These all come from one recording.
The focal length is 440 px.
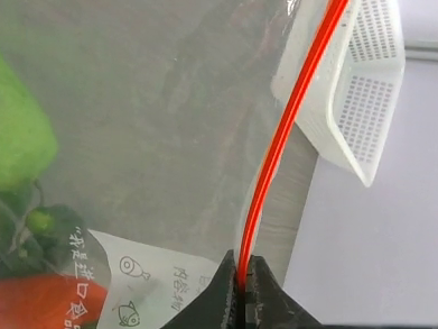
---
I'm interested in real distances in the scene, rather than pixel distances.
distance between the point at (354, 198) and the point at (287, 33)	359 millimetres
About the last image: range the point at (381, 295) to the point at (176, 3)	611 millimetres
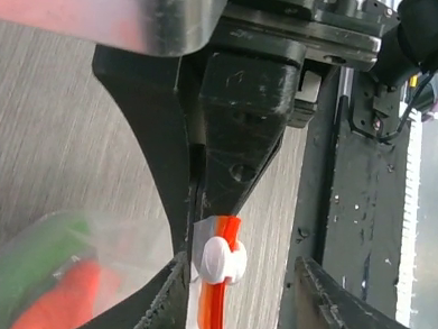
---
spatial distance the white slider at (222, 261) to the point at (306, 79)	68 millimetres
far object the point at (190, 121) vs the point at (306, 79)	the point at (306, 79)
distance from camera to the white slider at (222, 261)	139 millimetres
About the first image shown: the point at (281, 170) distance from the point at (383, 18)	298 millimetres
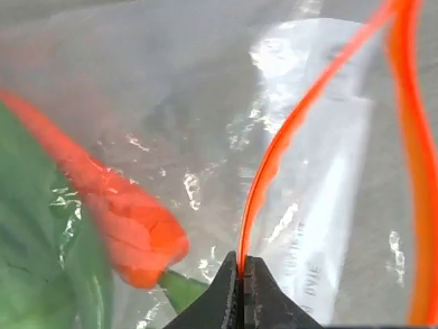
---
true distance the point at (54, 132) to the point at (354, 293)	272 millimetres
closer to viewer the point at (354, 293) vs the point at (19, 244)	the point at (19, 244)
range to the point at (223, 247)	316 millimetres
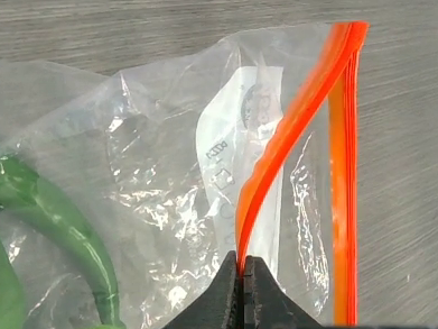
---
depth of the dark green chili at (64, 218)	266 millimetres
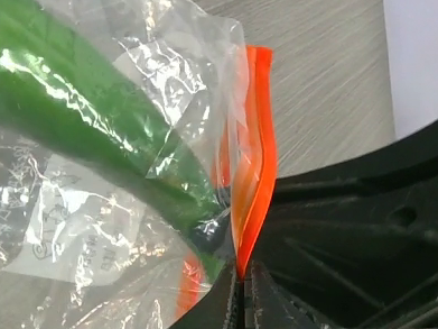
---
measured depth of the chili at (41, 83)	166 millimetres
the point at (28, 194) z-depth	250 millimetres
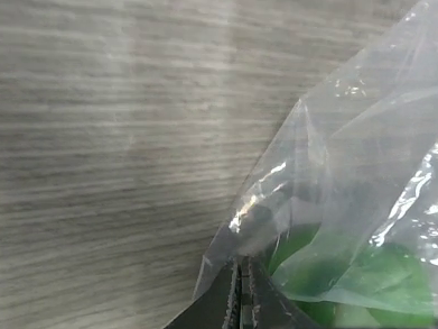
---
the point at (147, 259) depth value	135 millimetres
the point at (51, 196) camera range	113 millimetres
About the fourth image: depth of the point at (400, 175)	432 millimetres
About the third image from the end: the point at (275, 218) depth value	346 millimetres
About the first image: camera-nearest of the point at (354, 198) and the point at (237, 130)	the point at (237, 130)
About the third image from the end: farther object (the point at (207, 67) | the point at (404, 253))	the point at (404, 253)
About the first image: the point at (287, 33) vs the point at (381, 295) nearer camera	the point at (287, 33)
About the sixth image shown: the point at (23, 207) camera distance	111 millimetres
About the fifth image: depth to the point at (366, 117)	605 millimetres
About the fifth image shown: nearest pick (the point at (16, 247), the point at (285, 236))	the point at (285, 236)
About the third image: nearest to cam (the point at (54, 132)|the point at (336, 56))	the point at (54, 132)
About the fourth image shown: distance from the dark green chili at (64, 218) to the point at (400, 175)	321 millimetres
